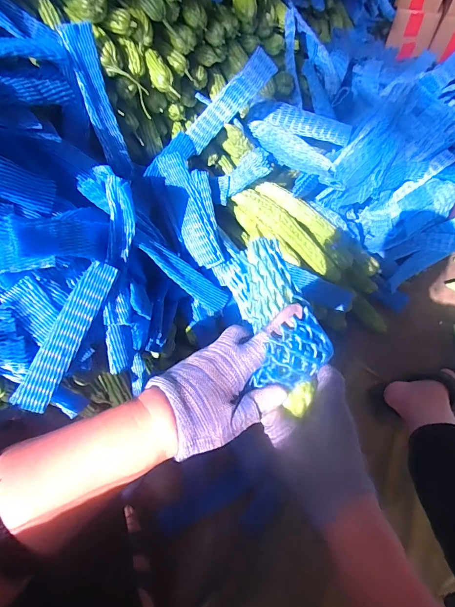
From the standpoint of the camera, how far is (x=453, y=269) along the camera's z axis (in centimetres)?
104.9

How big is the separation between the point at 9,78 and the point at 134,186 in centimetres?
25.3

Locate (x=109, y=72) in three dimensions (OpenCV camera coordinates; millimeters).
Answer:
(-218, -425, 652)

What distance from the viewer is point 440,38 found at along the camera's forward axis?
4.420ft

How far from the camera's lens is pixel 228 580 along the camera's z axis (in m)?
0.612

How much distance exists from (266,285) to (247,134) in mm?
621

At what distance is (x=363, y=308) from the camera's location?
0.874m

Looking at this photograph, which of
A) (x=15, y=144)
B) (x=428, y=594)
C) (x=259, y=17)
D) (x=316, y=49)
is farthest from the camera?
(x=316, y=49)

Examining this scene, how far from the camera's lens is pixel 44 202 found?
1.850 ft

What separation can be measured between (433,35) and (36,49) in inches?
58.28

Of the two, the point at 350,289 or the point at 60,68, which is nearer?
the point at 60,68

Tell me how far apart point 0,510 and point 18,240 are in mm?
320

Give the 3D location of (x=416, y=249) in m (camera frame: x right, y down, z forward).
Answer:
(0.531, -0.150, 0.993)

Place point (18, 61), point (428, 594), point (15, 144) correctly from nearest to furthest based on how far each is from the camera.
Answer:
point (428, 594) < point (15, 144) < point (18, 61)

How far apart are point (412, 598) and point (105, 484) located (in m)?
0.261

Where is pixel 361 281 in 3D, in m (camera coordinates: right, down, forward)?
(0.339, -0.056, 0.891)

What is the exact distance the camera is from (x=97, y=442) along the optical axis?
271mm

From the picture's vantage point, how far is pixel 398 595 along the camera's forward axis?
0.285 m

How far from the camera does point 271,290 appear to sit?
0.344 m

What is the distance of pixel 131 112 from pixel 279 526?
87.0 cm

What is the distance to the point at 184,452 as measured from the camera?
0.940 feet

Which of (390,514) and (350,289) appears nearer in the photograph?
(390,514)
